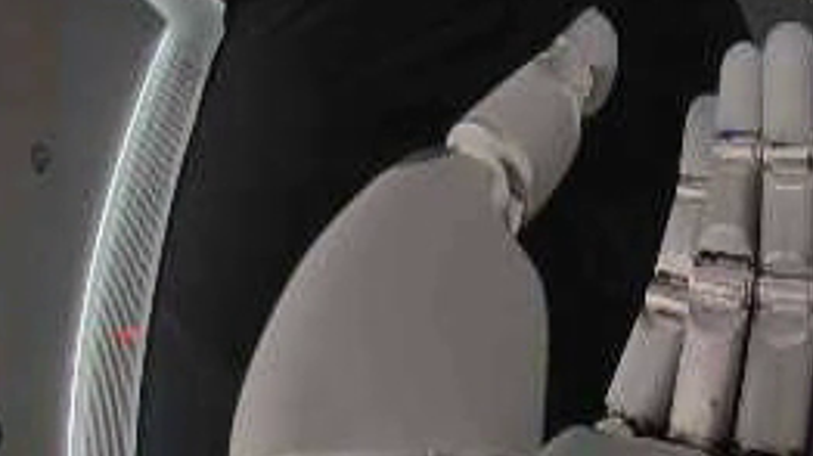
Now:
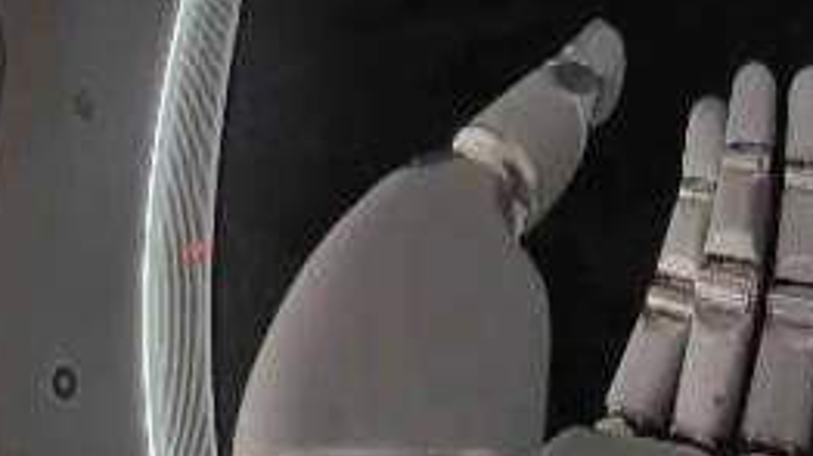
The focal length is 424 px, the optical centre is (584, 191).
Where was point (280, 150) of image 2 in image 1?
[227, 251]
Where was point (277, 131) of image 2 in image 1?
[226, 232]
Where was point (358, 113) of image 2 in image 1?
[307, 232]
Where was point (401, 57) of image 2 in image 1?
[352, 187]
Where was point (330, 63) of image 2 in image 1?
[284, 178]
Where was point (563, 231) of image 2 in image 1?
hidden
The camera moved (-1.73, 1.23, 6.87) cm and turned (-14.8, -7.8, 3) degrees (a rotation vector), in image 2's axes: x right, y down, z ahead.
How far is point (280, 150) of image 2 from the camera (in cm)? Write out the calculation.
Same point in image 1: (227, 251)
Lens distortion: too large to triangulate
Depth ≈ 92.5 cm
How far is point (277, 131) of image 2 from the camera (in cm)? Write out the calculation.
Same point in image 1: (226, 232)
Lens distortion: too large to triangulate
Depth ≈ 94.3 cm
